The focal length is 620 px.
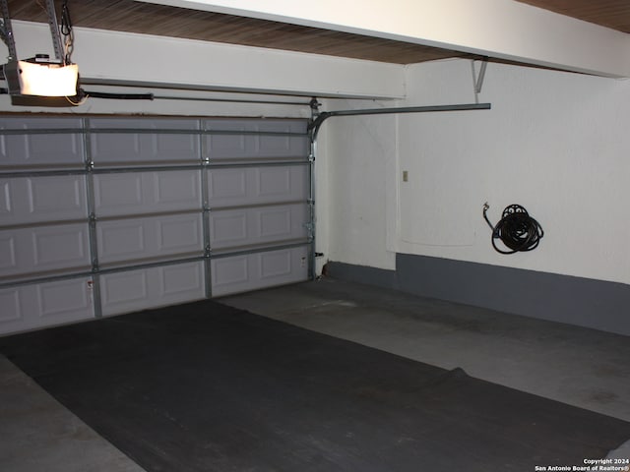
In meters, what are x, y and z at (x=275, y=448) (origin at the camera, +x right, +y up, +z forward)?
(-0.23, -1.24, 3.62)

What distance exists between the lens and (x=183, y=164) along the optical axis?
23.2ft

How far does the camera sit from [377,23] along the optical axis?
3242 millimetres

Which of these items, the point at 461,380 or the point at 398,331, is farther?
the point at 398,331

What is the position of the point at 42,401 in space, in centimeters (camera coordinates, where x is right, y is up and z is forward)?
(-193, -117, 441)

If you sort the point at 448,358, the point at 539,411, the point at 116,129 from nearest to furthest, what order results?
the point at 539,411 < the point at 448,358 < the point at 116,129

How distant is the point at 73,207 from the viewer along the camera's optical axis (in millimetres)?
6332

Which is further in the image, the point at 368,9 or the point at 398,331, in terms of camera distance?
the point at 398,331

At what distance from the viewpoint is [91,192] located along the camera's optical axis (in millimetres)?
6422

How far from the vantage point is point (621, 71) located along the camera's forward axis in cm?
525

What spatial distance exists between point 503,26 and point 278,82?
8.63 ft

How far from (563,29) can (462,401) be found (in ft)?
9.05

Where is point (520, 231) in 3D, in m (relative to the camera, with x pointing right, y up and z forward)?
(2.09, 0.05, 6.34)

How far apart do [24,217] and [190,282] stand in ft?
6.53

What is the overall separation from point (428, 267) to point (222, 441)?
4.17 metres

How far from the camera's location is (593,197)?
5.87 m

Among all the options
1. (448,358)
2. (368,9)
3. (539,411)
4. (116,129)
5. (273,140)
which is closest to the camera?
(368,9)

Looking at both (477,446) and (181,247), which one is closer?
(477,446)

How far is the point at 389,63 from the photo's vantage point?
7.16 m

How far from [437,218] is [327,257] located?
6.35 ft

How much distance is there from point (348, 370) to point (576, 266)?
2653mm

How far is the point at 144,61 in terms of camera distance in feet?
17.2

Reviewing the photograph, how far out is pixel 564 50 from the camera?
14.9 feet
